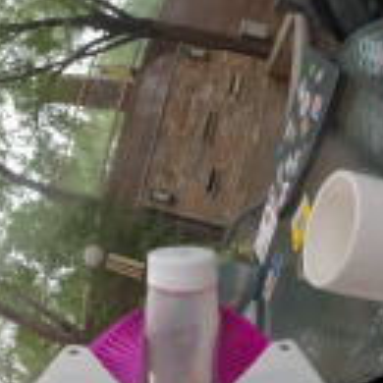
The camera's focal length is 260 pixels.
quick q: the wooden building at (204, 113) farther from cam than the white cup at (369, 234)?
A) Yes
B) No
A
Compute the norm of the vector from the spot at (101, 236) to the white cup at (369, 234).
A) 3.33 m
B) 6.93 m
C) 14.40 m
A
Give me the depth of the spot at (24, 66).
A) 11.62 m
B) 1.70 m
C) 6.12 m
D) 3.23 m
D
The spot at (72, 122) or the spot at (101, 236): which one is nearer the camera?
A) the spot at (101, 236)
B) the spot at (72, 122)
A
